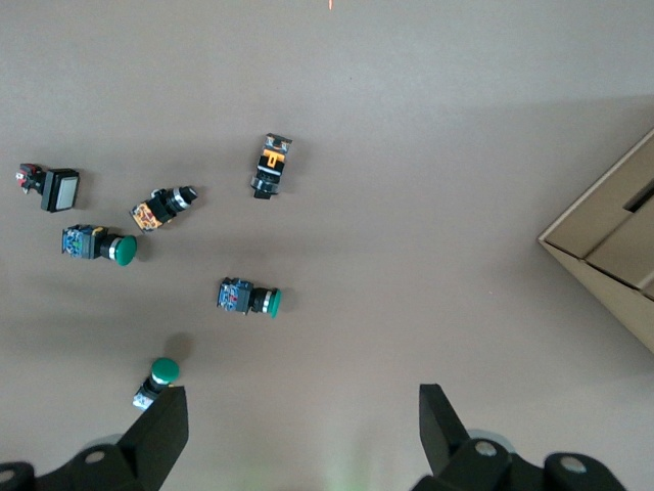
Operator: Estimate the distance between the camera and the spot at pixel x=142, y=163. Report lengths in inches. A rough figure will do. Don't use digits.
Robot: nineteen inches
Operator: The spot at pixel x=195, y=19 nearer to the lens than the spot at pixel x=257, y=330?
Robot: yes
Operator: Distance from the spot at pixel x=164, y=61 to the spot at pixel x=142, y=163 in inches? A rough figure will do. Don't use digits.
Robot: five inches
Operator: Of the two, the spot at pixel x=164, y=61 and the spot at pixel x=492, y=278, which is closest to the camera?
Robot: the spot at pixel x=164, y=61
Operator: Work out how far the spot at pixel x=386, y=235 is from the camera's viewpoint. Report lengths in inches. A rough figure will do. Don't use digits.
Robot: twenty inches
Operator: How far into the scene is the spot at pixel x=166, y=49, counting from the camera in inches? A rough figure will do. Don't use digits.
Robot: seventeen inches
